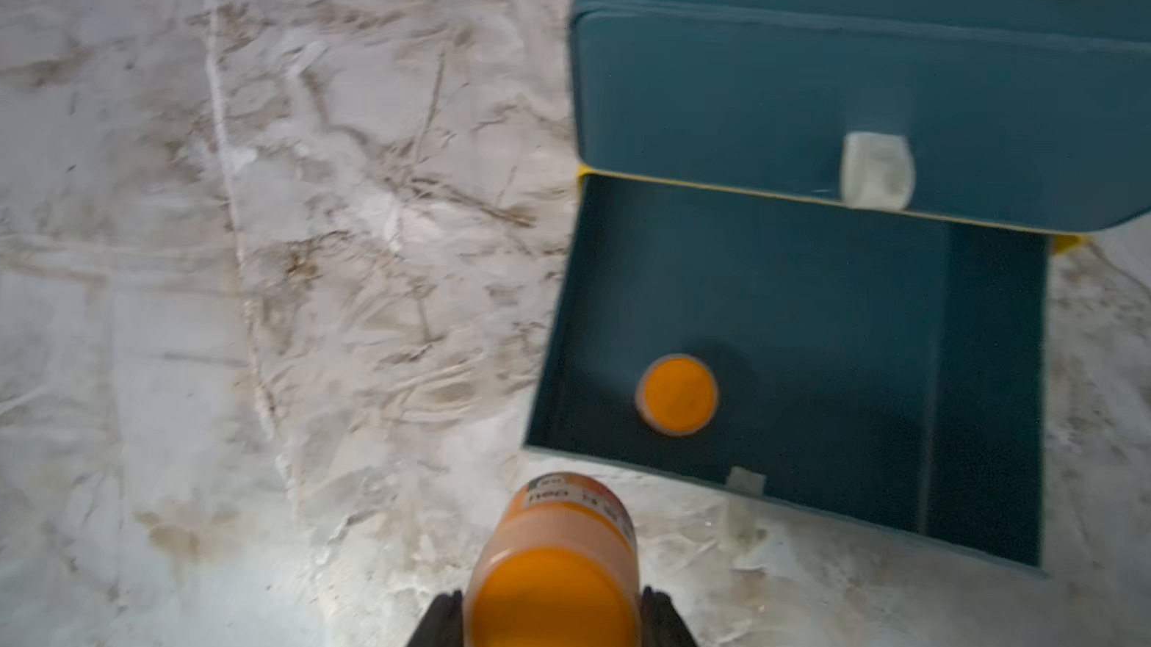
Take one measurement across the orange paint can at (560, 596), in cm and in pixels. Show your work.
Real span ≈ 3.0 cm
Edges: (465, 599), (638, 595)
Span in pixels = √((638 − 465)² + (599 − 595)²) = 173 px
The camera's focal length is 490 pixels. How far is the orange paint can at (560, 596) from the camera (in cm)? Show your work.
Depth = focal length × real span / span in pixels = 490 × 3.0 / 173 = 8.5 cm
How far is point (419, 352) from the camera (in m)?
0.268
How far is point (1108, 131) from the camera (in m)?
0.132
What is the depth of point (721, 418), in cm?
24.6
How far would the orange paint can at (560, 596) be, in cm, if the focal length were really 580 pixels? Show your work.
Depth = focal length × real span / span in pixels = 580 × 3.0 / 173 = 10.1 cm
